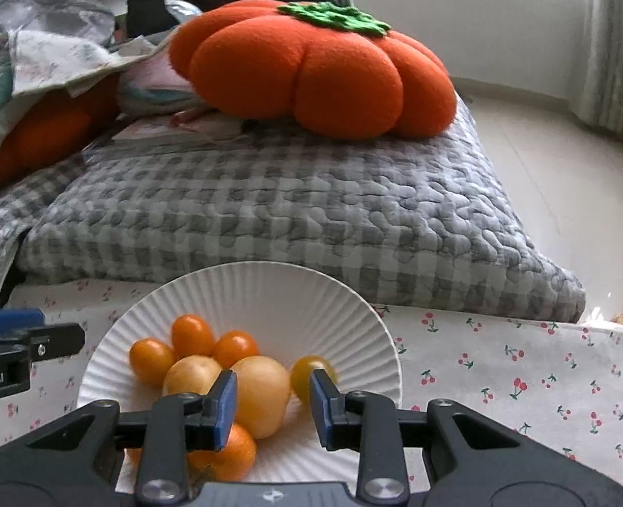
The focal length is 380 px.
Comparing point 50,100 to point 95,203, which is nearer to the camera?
point 95,203

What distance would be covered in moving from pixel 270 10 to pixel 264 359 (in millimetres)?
419

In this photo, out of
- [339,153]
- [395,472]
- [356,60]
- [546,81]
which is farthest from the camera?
[546,81]

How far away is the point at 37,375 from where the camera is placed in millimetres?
270

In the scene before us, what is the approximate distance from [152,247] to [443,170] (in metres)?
0.291

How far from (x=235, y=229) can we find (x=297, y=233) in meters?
0.055

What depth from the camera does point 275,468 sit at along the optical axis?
194 mm

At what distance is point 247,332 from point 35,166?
47.9cm

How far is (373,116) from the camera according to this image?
1.175 feet

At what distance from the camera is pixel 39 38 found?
1.378 ft

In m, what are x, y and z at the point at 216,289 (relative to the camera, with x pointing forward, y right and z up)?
(0.290, -0.074, -0.028)

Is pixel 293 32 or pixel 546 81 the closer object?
pixel 293 32

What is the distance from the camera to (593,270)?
870 millimetres

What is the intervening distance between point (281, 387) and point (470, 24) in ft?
7.272

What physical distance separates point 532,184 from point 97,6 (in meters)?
1.495

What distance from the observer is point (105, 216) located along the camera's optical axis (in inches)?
13.61

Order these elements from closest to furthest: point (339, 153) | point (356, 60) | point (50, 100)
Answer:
1. point (356, 60)
2. point (339, 153)
3. point (50, 100)

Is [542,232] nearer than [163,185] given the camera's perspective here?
No

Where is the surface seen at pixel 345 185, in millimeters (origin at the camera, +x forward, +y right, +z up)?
(335, 31, 61)

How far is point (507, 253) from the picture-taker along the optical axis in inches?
11.48

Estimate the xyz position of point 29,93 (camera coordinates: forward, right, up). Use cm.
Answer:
(39.5, -39.0, 24.4)

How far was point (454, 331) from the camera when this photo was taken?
28.1 centimetres

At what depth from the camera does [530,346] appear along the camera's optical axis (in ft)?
0.868
